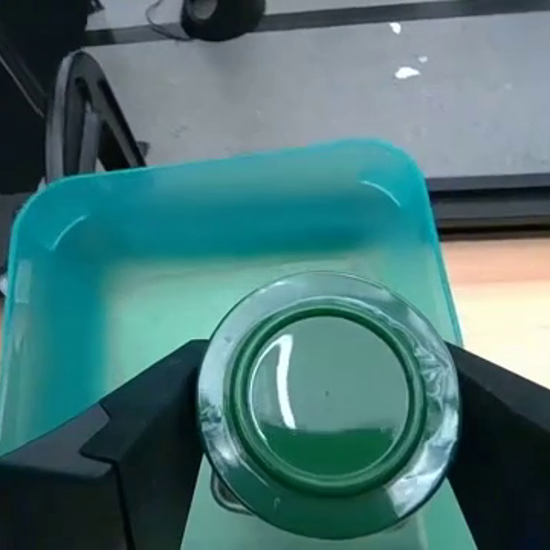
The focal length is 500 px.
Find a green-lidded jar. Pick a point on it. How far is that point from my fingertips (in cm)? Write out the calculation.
Where the fingertips would meet: at (308, 366), depth ≈ 11.0 cm
Green-lidded jar: at (327, 387), depth ≈ 7.7 cm
Ahead = object depth - fingertip depth = 7.7 - 11.0 = -3.3 cm
Right of the fingertips ≈ 0.0 cm
Down from the fingertips ≈ -0.2 cm
Distance = √(ahead² + right² + down²) = √((-3.3)² + 0.0² + (-0.2)²) = 3.3 cm
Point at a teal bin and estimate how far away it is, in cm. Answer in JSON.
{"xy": [147, 245], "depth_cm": 18.9}
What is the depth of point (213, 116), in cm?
132.3
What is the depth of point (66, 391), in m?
0.167
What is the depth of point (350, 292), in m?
0.084
